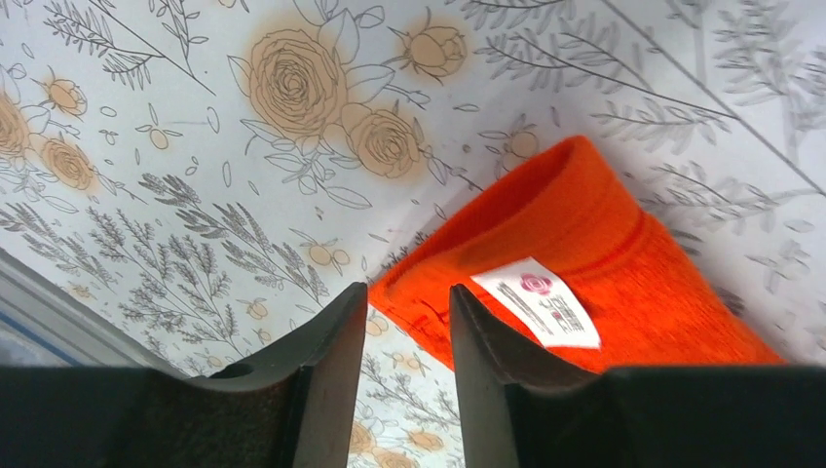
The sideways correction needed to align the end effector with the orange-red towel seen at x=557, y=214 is 4.8 centimeters right.
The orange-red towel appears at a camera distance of 13.3 centimeters.
